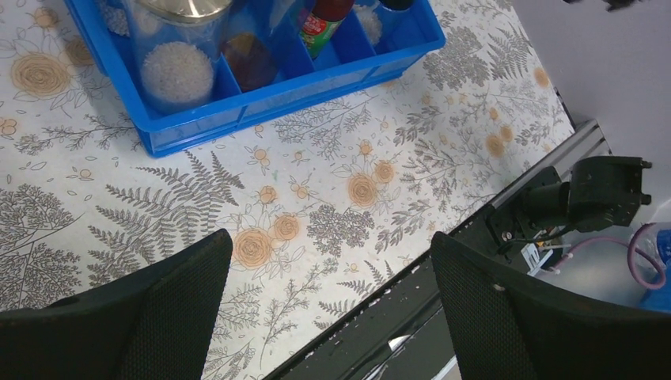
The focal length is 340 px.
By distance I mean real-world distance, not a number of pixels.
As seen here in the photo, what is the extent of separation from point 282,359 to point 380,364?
0.373ft

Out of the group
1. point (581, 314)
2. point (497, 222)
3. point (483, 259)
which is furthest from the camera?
point (497, 222)

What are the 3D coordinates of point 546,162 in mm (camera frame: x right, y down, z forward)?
(362, -54, 584)

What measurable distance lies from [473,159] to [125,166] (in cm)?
44.5

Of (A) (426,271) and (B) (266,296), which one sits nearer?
(B) (266,296)

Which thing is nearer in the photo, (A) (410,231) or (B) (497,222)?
(A) (410,231)

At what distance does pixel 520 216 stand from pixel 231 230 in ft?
1.368

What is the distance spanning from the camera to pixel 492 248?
0.485m

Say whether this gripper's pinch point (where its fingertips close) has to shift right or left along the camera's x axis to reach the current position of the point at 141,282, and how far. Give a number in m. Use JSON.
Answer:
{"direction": "left", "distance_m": 0.049}

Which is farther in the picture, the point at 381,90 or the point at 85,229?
the point at 381,90

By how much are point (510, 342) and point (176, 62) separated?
26.5 centimetres

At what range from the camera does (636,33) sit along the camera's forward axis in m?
0.578

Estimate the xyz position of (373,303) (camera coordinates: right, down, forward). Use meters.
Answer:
(0.042, 0.125, 0.389)

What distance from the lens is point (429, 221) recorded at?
1.466ft

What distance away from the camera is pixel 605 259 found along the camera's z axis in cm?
59.4

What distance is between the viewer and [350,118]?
42.4 cm

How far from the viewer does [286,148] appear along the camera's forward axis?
0.379 metres

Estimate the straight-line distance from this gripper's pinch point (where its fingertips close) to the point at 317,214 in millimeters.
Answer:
232

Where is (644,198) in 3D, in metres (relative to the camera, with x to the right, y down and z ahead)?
(0.359, 0.005, 0.392)

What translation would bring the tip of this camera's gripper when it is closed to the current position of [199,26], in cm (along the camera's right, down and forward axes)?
(-8.4, -12.3, 6.1)

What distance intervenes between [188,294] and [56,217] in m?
0.255

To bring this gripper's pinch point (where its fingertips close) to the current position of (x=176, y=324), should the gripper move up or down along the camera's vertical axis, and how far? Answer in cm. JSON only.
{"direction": "down", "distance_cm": 1.8}

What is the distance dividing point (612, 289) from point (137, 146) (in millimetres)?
750

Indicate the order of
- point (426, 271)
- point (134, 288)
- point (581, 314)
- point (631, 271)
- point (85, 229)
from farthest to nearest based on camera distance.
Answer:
point (631, 271)
point (426, 271)
point (85, 229)
point (134, 288)
point (581, 314)

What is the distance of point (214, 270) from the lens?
12.6 centimetres

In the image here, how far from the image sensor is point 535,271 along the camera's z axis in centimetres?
51.5

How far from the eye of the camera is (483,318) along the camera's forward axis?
0.098 m
